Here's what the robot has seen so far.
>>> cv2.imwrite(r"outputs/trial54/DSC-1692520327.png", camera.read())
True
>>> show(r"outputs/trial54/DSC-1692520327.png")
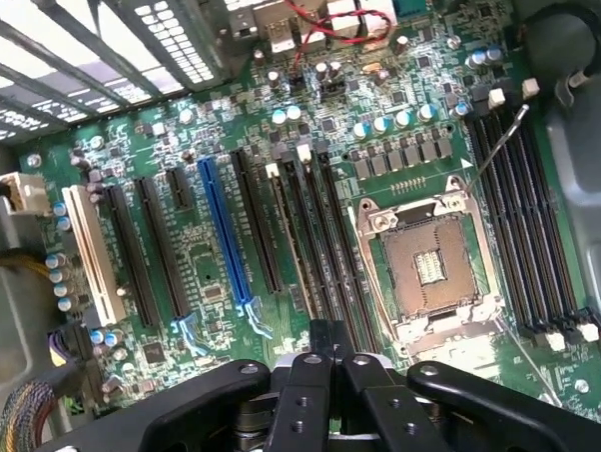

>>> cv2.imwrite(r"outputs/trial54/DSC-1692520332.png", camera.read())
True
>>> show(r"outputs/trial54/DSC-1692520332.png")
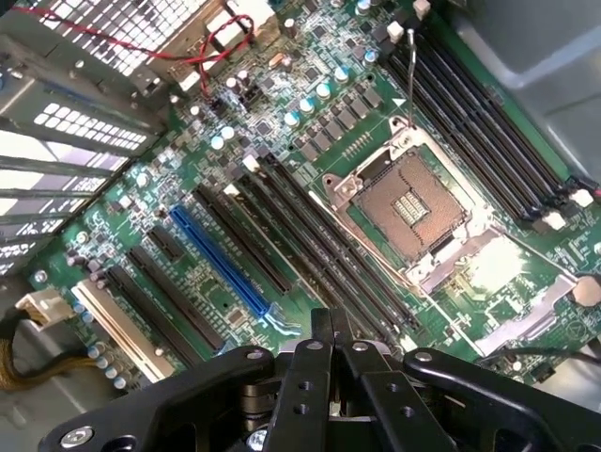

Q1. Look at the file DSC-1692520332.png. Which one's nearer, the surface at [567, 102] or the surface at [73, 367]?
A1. the surface at [567, 102]

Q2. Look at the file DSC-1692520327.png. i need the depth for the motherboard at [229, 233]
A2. 23.6 centimeters

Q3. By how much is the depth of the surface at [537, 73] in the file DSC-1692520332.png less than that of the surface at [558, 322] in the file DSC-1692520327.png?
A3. 3.7 centimeters

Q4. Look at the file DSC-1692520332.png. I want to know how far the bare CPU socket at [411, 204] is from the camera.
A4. 23.7 centimeters

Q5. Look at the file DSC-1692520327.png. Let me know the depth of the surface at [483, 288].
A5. 24.4 centimeters

